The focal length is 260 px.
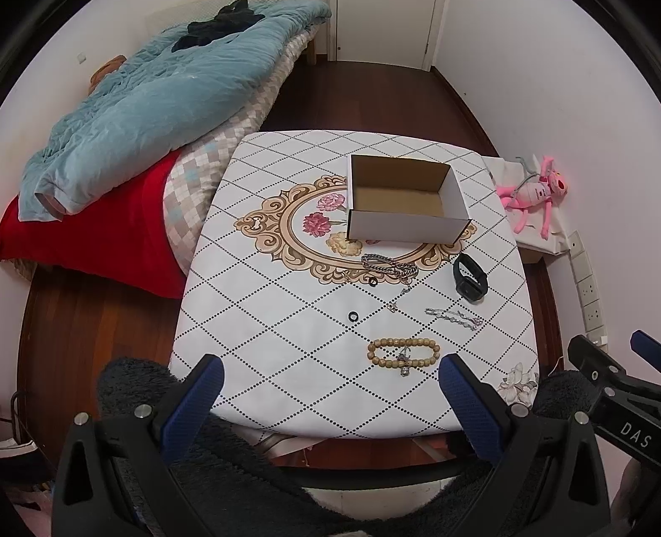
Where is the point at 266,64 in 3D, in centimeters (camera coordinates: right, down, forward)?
(-18.0, -58.0, 54.5)

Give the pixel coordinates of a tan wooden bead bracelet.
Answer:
(402, 352)

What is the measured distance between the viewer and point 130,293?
2.602 ft

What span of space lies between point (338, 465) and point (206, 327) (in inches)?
22.00

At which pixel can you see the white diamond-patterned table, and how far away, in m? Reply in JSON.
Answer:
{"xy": [261, 330], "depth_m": 0.316}

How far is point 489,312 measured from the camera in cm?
32.7

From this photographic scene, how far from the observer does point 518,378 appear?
28.0 cm

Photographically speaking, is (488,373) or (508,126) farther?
(508,126)

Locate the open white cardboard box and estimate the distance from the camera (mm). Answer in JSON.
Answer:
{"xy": [402, 204], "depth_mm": 405}

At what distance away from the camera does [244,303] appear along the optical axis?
13.09 inches

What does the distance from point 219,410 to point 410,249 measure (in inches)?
13.59

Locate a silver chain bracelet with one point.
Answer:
(390, 264)

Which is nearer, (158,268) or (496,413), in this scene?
(496,413)

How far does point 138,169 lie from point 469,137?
1584 millimetres

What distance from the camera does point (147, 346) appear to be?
710mm

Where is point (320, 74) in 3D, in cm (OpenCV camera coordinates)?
(-7.7, -146.6, 154.7)

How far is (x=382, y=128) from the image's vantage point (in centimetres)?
120.3

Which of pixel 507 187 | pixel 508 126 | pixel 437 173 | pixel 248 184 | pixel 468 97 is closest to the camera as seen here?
pixel 437 173

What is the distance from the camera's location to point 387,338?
308mm

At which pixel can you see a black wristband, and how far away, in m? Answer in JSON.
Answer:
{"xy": [469, 278], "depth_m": 0.317}

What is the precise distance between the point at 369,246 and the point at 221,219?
24.1 cm

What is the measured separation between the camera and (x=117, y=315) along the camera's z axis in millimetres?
749
